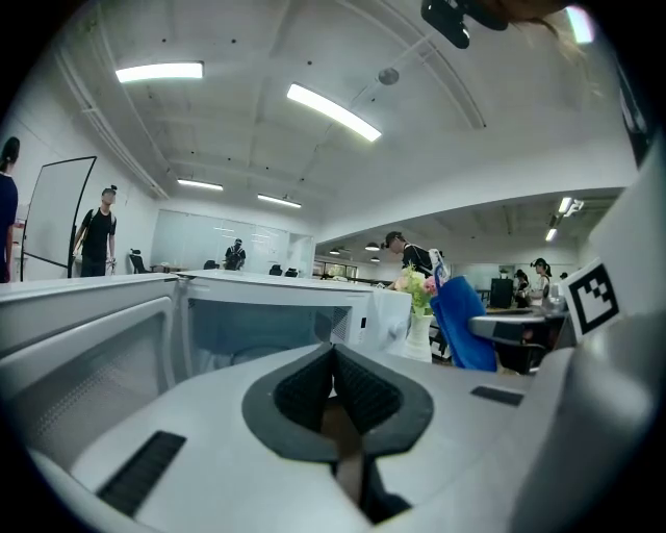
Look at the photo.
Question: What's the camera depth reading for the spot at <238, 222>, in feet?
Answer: Roughly 14.7 ft

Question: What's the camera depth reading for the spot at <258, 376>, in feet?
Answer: Roughly 0.2 ft

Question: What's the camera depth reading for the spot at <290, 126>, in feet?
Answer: Roughly 8.1 ft

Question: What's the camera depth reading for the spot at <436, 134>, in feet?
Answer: Roughly 6.7 ft

